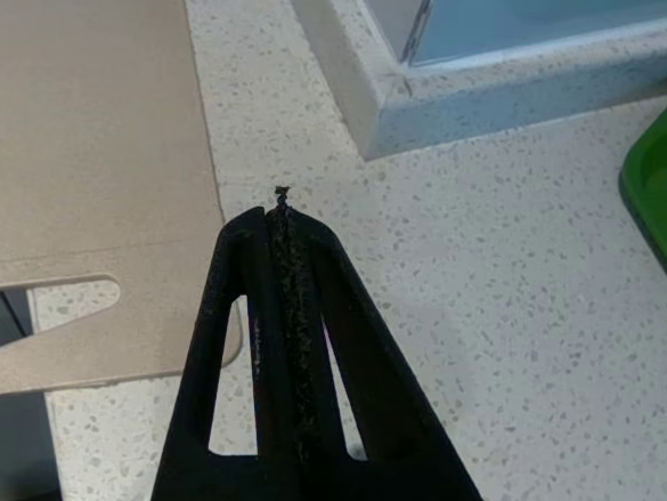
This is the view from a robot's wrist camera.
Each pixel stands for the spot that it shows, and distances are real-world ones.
Pixel 19,318 to pixel 132,283, how far?
2.1 inches
Guess how far pixel 262,164 is from the lens.
14.0 inches
Could you check if pixel 21,144 is closer to the camera than 5 inches?
nope
Which of pixel 621,275 or pixel 132,283 is the shorter distance from the camera?
pixel 132,283
What's the camera depth reading for pixel 80,386?
11.5 inches
Depth comparison between pixel 19,318 and pixel 193,110: which is farther?
pixel 193,110
